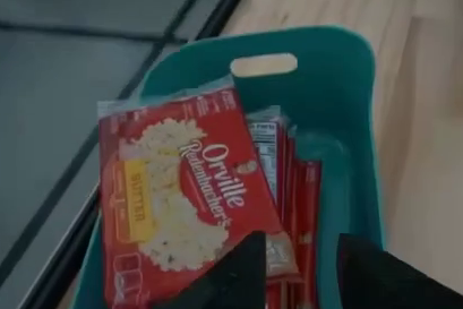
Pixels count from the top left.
From fingertips to the popcorn bags at (186, 195), what's the distance (centimetres)? -> 13.4
